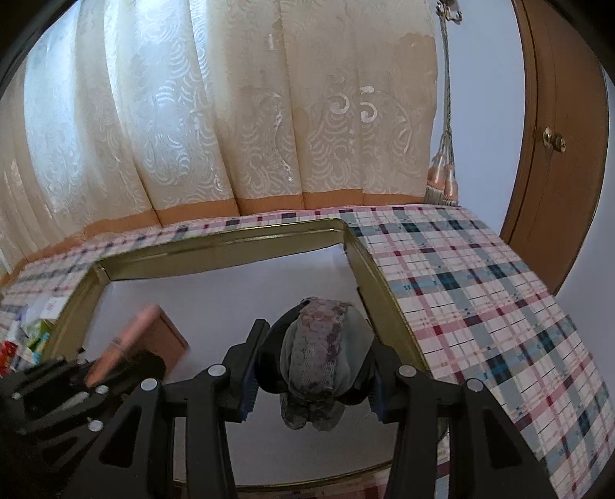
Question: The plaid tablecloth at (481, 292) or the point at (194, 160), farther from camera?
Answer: point at (194, 160)

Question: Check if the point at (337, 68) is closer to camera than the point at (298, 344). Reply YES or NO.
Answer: NO

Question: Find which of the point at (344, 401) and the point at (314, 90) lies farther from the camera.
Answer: point at (314, 90)

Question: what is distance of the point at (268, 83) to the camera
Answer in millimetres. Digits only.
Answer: 227

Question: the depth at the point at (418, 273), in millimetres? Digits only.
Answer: 230

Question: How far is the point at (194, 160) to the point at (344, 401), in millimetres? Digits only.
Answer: 334

